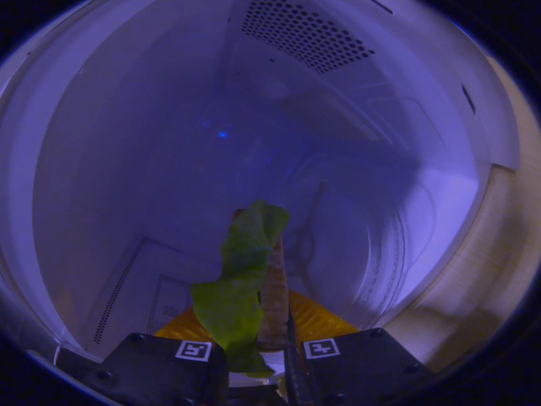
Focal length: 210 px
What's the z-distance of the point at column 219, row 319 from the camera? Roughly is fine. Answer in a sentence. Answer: The distance between the lens and the point at column 219, row 319 is 3 in.
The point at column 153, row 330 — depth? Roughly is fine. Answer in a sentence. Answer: Measured from the camera, the point at column 153, row 330 is 5 in away.
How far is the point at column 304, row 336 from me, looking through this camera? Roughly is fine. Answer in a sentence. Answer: The camera depth at the point at column 304, row 336 is 3 in.
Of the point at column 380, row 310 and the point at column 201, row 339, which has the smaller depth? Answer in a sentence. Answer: Of the two, the point at column 380, row 310 and the point at column 201, row 339, the one nearest the camera is the point at column 201, row 339.
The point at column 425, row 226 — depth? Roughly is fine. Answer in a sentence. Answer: The point at column 425, row 226 has a depth from the camera of 4 in.
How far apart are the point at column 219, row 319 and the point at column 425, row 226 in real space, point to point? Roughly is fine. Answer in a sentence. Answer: The distance from the point at column 219, row 319 to the point at column 425, row 226 is 6 in.
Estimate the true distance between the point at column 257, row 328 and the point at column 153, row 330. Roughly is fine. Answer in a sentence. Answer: The distance of the point at column 257, row 328 from the point at column 153, row 330 is about 6 in.
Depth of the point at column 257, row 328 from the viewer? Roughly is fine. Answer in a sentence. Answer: The distance from the camera to the point at column 257, row 328 comes out to 3 in.
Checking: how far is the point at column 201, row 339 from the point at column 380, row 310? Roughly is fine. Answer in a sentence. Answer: The point at column 380, row 310 lies at a distance from the point at column 201, row 339 of about 5 in.
